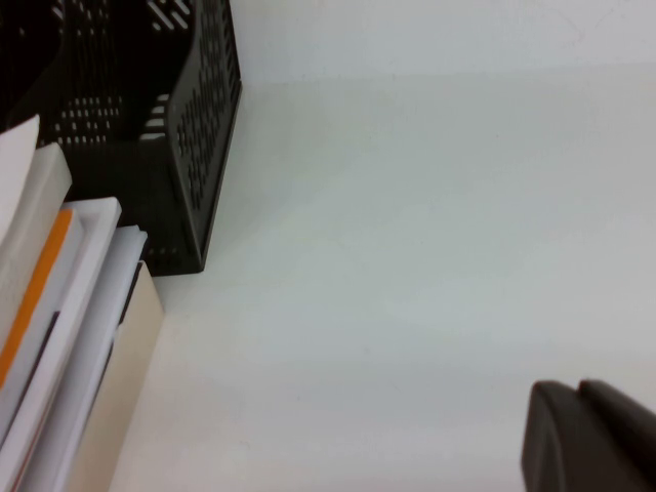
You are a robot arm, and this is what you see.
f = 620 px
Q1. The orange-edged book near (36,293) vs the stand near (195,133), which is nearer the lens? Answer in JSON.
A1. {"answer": "orange-edged book"}

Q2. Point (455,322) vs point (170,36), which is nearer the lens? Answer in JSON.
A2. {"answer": "point (455,322)"}

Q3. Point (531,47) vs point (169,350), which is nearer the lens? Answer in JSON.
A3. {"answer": "point (169,350)"}

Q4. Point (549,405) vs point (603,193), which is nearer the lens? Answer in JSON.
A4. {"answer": "point (549,405)"}

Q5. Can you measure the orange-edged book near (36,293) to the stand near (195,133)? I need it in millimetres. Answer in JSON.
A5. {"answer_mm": 158}

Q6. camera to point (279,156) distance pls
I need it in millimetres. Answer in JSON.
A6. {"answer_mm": 485}

